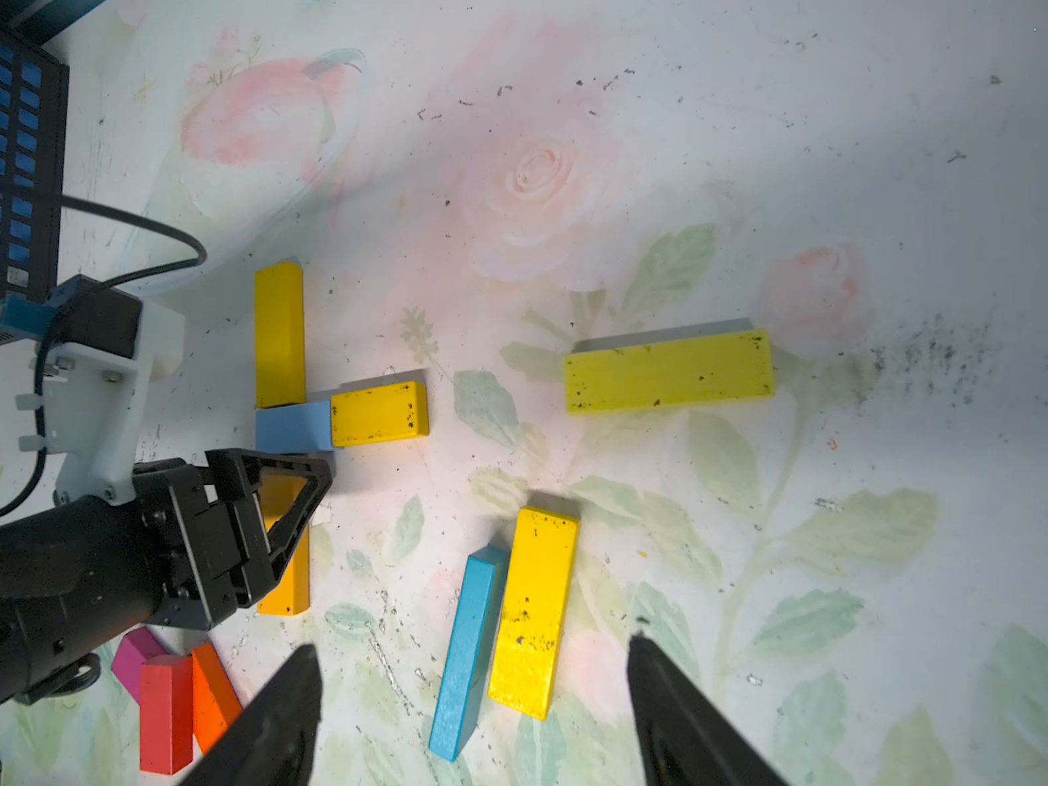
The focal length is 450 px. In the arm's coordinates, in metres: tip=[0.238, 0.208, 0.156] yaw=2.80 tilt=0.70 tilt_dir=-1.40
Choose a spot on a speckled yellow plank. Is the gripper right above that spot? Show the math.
Speckled yellow plank: at (534, 613)
Going straight down, the gripper lands at: (568, 549)
Gap right in the image ~ -0.017 m
Gap up in the image ~ -0.029 m
Image right, in the arm's axes = (cos(yaw), sin(yaw)) = (cos(2.80), sin(2.80)) = (-0.942, 0.335)
Image up, in the arm's axes = (-sin(yaw), cos(yaw)) = (-0.335, -0.942)
Move = gap right * image right + gap up * image up = -0.017 * (-0.942, 0.335) + (-0.029) * (-0.335, -0.942) = (0.026, 0.022) m
Target = tip + move = (0.238, 0.208) + (0.026, 0.022) = (0.264, 0.230) m
Length of the move = sqrt(0.026**2 + 0.022**2) = 0.034 m
Lined up (within 0.02 m)? 0.034 >= 0.02, so no
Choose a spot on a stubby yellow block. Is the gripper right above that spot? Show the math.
Stubby yellow block: at (378, 414)
Going straight down, the gripper lands at: (568, 549)
Gap right in the image ~ -0.106 m
Gap up in the image ~ 0.064 m
Image right, in the arm's axes = (cos(yaw), sin(yaw)) = (cos(2.80), sin(2.80)) = (-0.942, 0.335)
Image up, in the arm's axes = (-sin(yaw), cos(yaw)) = (-0.335, -0.942)
Move = gap right * image right + gap up * image up = -0.106 * (-0.942, 0.335) + 0.064 * (-0.335, -0.942) = (0.078, -0.096) m
Target = tip + move = (0.238, 0.208) + (0.078, -0.096) = (0.316, 0.112) m
Length of the move = sqrt(0.078**2 + (-0.096)**2) = 0.124 m
Lined up (within 0.02 m)? 0.124 >= 0.02, so no
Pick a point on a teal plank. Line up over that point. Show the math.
Teal plank: at (468, 653)
Going straight down, the gripper lands at: (568, 549)
Gap right in the image ~ -0.048 m
Gap up in the image ~ -0.048 m
Image right, in the arm's axes = (cos(yaw), sin(yaw)) = (cos(2.80), sin(2.80)) = (-0.942, 0.335)
Image up, in the arm's axes = (-sin(yaw), cos(yaw)) = (-0.335, -0.942)
Move = gap right * image right + gap up * image up = -0.048 * (-0.942, 0.335) + (-0.048) * (-0.335, -0.942) = (0.061, 0.029) m
Target = tip + move = (0.238, 0.208) + (0.061, 0.029) = (0.299, 0.237) m
Length of the move = sqrt(0.061**2 + 0.029**2) = 0.068 m
Lined up to begin with (within 0.02 m)? 0.068 >= 0.02, so no
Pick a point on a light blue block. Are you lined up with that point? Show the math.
Light blue block: at (295, 427)
Going straight down, the gripper lands at: (568, 549)
Gap right in the image ~ -0.166 m
Gap up in the image ~ 0.059 m
Image right, in the arm's axes = (cos(yaw), sin(yaw)) = (cos(2.80), sin(2.80)) = (-0.942, 0.335)
Image up, in the arm's axes = (-sin(yaw), cos(yaw)) = (-0.335, -0.942)
Move = gap right * image right + gap up * image up = -0.166 * (-0.942, 0.335) + 0.059 * (-0.335, -0.942) = (0.137, -0.111) m
Target = tip + move = (0.238, 0.208) + (0.137, -0.111) = (0.375, 0.097) m
Length of the move = sqrt(0.137**2 + (-0.111)**2) = 0.176 m
Lined up (within 0.02 m)? 0.176 >= 0.02, so no
